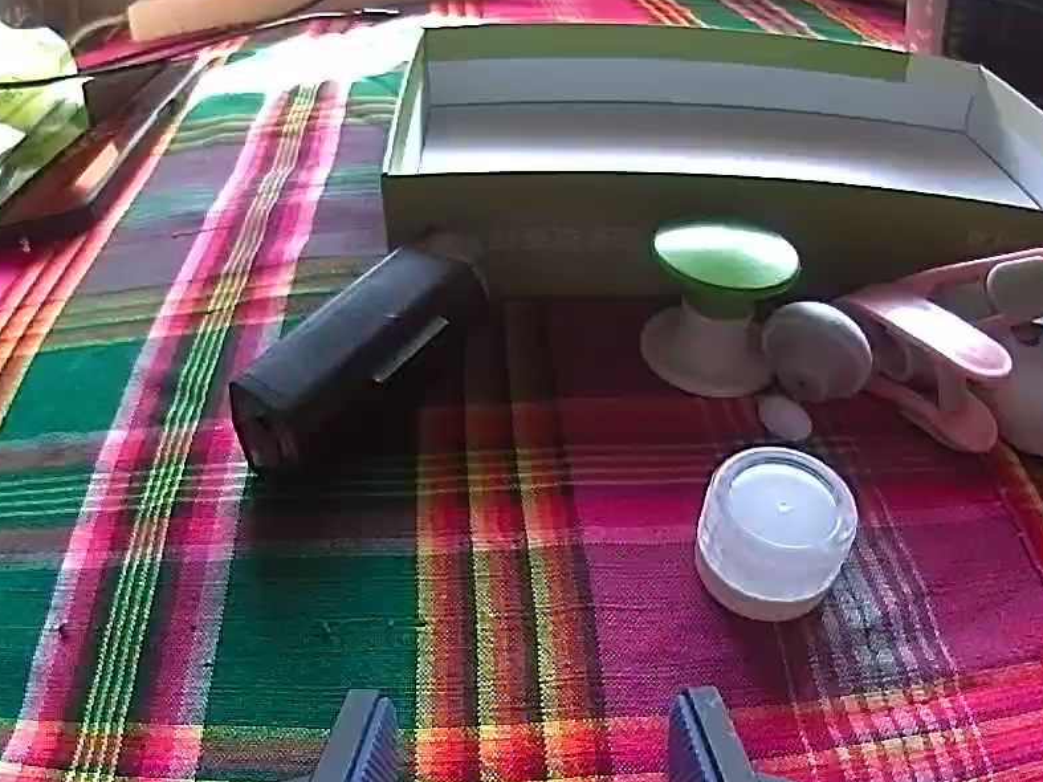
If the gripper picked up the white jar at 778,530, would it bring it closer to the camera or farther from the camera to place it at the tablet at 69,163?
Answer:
farther
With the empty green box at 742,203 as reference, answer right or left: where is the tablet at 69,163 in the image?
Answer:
left
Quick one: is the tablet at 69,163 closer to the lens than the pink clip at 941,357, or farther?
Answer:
farther
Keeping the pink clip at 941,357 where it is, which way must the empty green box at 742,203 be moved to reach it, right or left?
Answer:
right
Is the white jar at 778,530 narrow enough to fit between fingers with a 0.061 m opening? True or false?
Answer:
True.
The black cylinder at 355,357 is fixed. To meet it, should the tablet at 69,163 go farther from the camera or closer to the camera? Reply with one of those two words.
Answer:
closer
